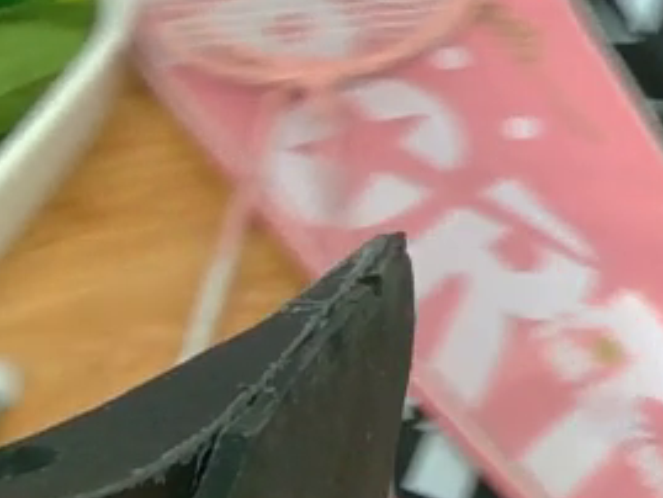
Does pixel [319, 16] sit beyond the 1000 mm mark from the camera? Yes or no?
No
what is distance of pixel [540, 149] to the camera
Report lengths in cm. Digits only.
55.8
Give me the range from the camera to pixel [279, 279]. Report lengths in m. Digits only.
0.558
